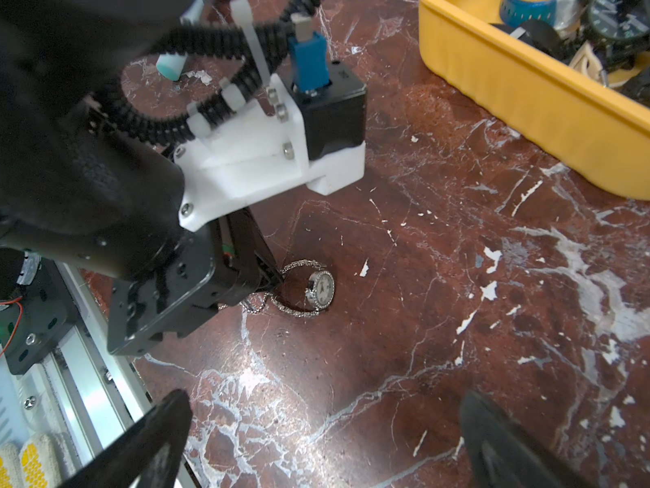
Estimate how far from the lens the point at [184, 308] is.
The camera is separated from the point at [184, 308] by 11.5 cm.
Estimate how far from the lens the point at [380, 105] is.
The camera is separated from the point at [380, 105] by 25.4 cm.
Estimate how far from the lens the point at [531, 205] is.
The camera is separated from the point at [531, 205] by 19.3 cm.
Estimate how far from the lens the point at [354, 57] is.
The camera is separated from the point at [354, 57] by 28.1 cm.
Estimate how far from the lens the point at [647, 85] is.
The camera is separated from the point at [647, 85] by 15.4 cm.
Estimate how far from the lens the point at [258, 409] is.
The camera is separated from the point at [258, 409] by 19.3 cm.
